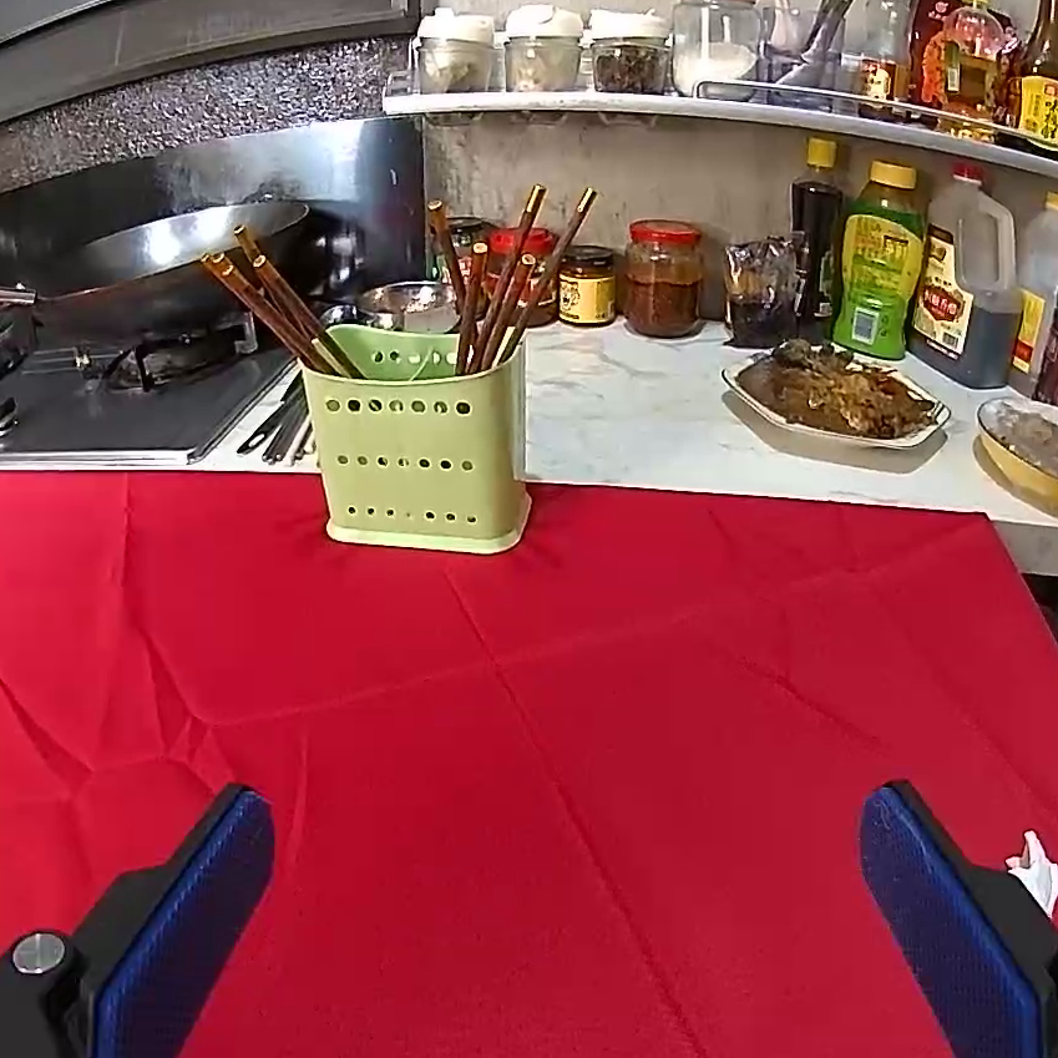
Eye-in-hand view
Input: depth check: the green utensil holder vs the red cloth at (570, 981), which is farther
Output: green utensil holder
Input: I need the width of the green utensil holder. In cm, please.
Output: 14.0
